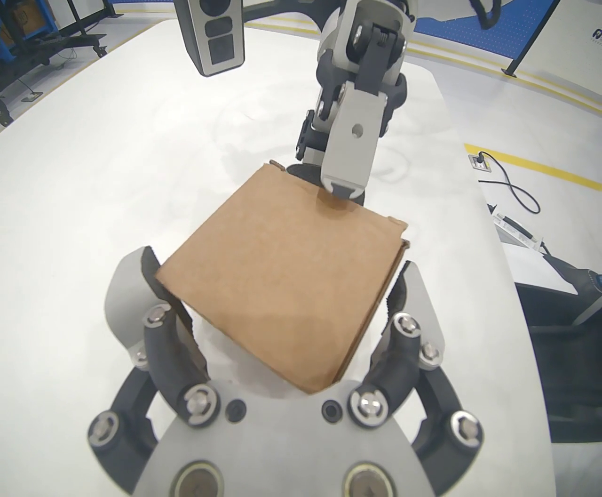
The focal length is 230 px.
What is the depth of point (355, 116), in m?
0.100
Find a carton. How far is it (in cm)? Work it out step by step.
Pixel: (282, 254)
Edge pixels: (213, 213), (371, 318)
Size in the image = sqrt((371 - 213)**2 + (318 - 213)**2) = 190 px
Physical size ~ 8.3 cm
Distance from the camera = focal length * physical size / size in the image = 230 * 8.3 / 190 = 10.0 cm
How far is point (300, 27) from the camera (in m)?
2.174
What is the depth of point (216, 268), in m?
0.091
